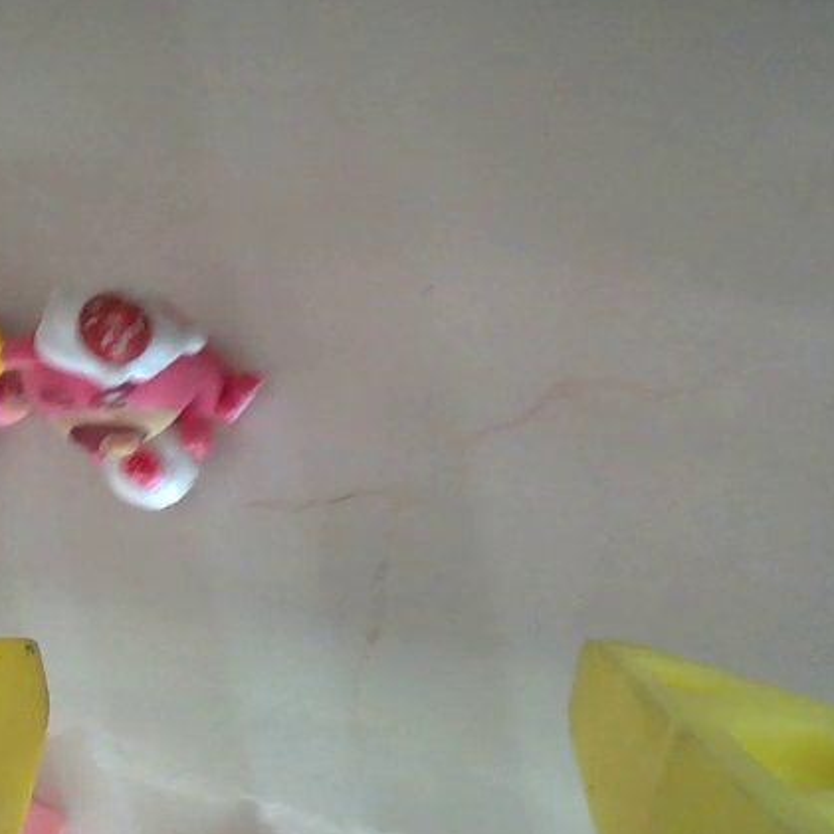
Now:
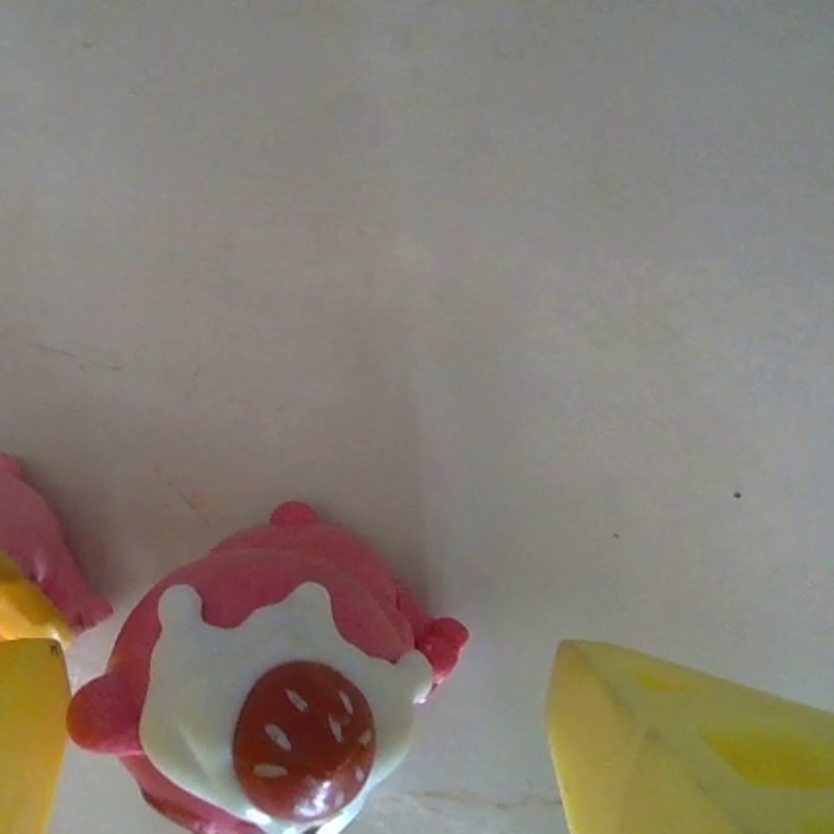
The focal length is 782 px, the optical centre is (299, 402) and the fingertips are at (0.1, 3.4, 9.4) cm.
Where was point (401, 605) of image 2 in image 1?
[212, 368]
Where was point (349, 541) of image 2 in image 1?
[186, 324]
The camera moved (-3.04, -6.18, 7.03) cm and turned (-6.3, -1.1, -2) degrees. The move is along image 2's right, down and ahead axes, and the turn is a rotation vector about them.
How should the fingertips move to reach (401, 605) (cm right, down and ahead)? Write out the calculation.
Match in image 1: (212, 368)
Lens distortion: small
Corrected for the turn = (212, 368) rotated by (6.3, 1.1, 2) degrees = (229, 278)
Disparity in y = 278 - 605 = -327 px
Pixels from centre = 278 - 402 = -124 px
Depth = (focal length * move down - pixels from centre * move ahead) / disparity = (782 * (-6.18) - (-124) * 7.03) / (-327) = (-4832.76 - (-871.72)) / (-327) = -3961.04 / (-327) = 12.1 cm
Right of the camera = (x - centre x) * depth / focal length = (401 - 299) * 12.1 / 782 = 1.6 cm
Down from the camera = (y - centre y) * depth / focal length = (605 - 402) * 12.1 / 782 = 3.1 cm
From the fingertips = (right, down, depth) - fingertips = (1.6, 3.1, 12.1) - (0.1, 3.4, 9.4) = (1.5, -0.3, 2.7) cm
Is that point where the fingertips would close? no
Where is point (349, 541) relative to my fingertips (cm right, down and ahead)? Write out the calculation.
Match in image 1: (186, 324)
Lens distortion: small
Corrected for the turn = (186, 324) rotated by (6.3, 1.1, 2) degrees = (204, 232)
Disparity in y = 232 - 541 = -309 px
Pixels from centre = 232 - 402 = -170 px
Depth = (focal length * move down - pixels from centre * move ahead) / disparity = (782 * (-6.18) - (-170) * 7.03) / (-309) = (-4832.76 - (-1195.1)) / (-309) = -3637.66 / (-309) = 11.8 cm
Right of the camera = (x - centre x) * depth / focal length = (349 - 299) * 11.8 / 782 = 0.8 cm
Down from the camera = (y - centre y) * depth / focal length = (541 - 402) * 11.8 / 782 = 2.1 cm
From the fingertips = (right, down, depth) - fingertips = (0.8, 2.1, 11.8) - (0.1, 3.4, 9.4) = (0.7, -1.3, 2.4) cm
Is that point where the fingertips would close? no
